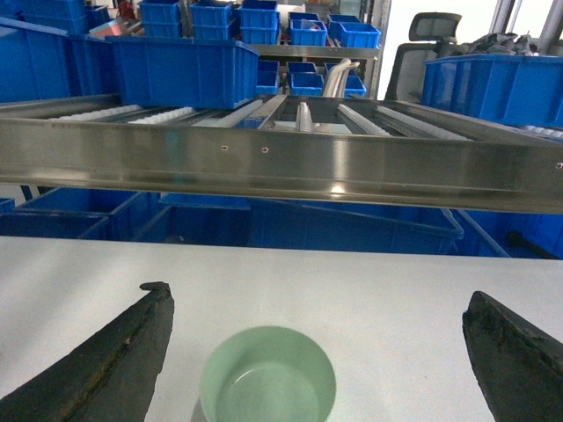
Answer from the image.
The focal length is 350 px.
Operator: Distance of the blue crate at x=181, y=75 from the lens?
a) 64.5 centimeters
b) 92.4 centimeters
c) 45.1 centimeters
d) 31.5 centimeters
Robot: b
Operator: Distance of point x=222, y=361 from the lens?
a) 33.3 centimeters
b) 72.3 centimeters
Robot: a
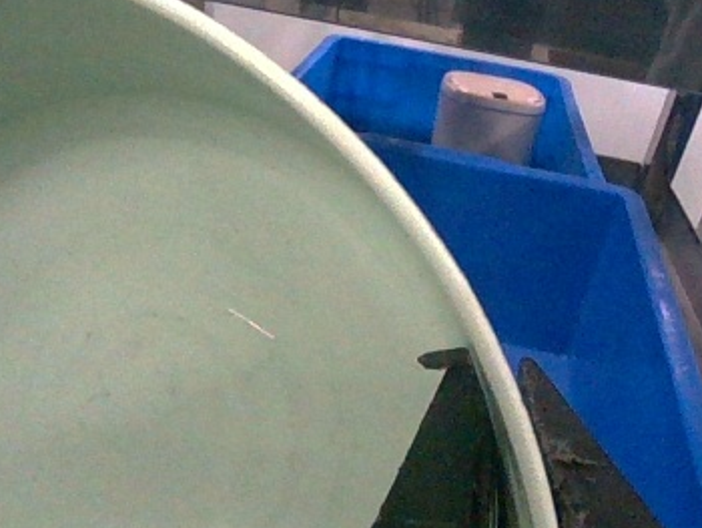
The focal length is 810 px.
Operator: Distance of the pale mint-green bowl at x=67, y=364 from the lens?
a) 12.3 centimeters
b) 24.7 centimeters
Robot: a
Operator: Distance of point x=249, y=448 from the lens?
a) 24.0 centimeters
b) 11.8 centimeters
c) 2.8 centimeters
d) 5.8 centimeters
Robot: b
